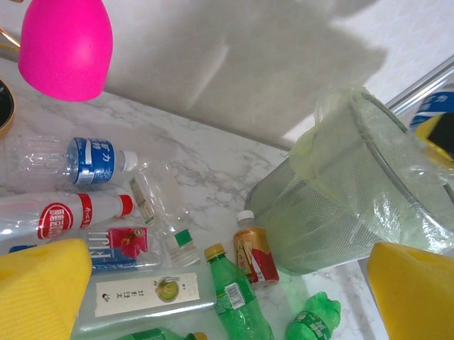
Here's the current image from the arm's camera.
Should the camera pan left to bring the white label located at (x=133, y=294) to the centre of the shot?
Yes
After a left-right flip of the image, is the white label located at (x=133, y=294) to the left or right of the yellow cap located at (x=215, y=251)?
Right
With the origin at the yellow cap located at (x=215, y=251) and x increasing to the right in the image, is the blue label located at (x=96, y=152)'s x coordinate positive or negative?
Negative
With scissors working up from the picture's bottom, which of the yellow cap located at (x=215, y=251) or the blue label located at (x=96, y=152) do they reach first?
The yellow cap
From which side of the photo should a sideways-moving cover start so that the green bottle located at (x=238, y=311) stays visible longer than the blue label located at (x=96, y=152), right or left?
Left
